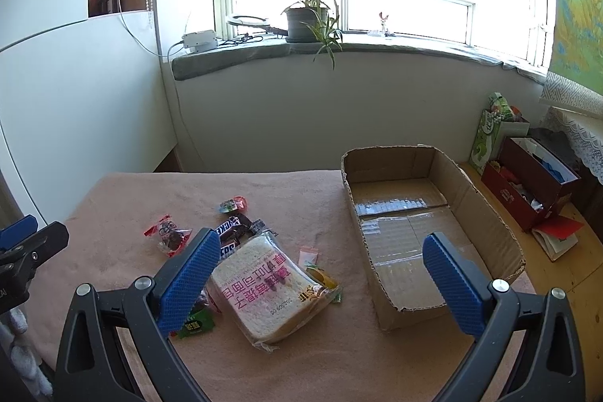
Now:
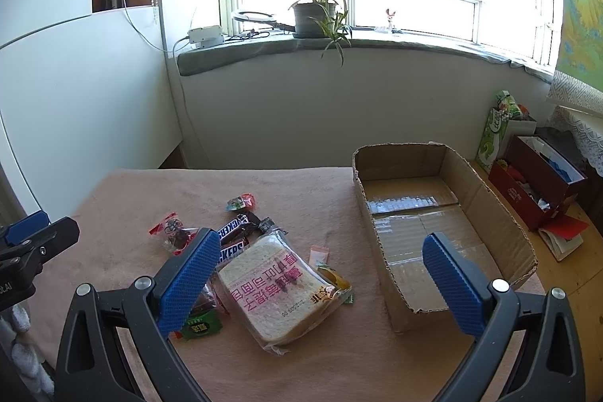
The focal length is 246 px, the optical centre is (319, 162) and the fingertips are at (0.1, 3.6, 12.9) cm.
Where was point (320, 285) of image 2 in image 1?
[307, 284]
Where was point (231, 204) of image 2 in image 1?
[223, 206]
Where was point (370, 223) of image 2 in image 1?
[357, 224]
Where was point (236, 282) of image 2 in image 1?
[227, 281]
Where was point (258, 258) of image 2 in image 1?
[249, 258]
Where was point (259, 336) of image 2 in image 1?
[249, 333]
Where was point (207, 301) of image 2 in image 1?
[199, 299]
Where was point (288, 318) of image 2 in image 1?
[277, 316]
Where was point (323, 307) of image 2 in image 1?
[310, 306]
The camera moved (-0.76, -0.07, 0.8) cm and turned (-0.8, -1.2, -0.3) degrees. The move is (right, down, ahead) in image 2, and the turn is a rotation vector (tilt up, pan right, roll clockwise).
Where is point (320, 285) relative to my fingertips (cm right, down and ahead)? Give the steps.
Same point in image 1: (307, 284)
Lens distortion: small
Corrected for the turn = (307, 284) rotated by (0.8, 1.2, 0.3) degrees = (312, 280)
Disparity in x = 312 - 320 = -8 px, too small to triangulate
Estimated depth: about 19.8 cm
Right of the camera: about 0.1 cm
Down from the camera: about 10.9 cm
From the fingertips = (right, down, depth) - fingertips = (0.1, 10.9, 19.8) - (0.1, 3.6, 12.9) = (0.0, 7.3, 6.9) cm
Is that point where the fingertips would close? no
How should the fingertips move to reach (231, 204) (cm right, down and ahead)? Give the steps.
Same point in image 1: (223, 206)
Lens distortion: small
Corrected for the turn = (223, 206) rotated by (0.8, 1.2, 0.3) degrees = (229, 202)
Disparity in x = 229 - 231 = -2 px, too small to triangulate
Estimated depth: about 33.8 cm
Right of the camera: about -12.9 cm
Down from the camera: about 6.2 cm
From the fingertips = (right, down, depth) - fingertips = (-12.9, 6.2, 33.8) - (0.1, 3.6, 12.9) = (-13.0, 2.6, 20.9) cm
Is that point where the fingertips would close? no
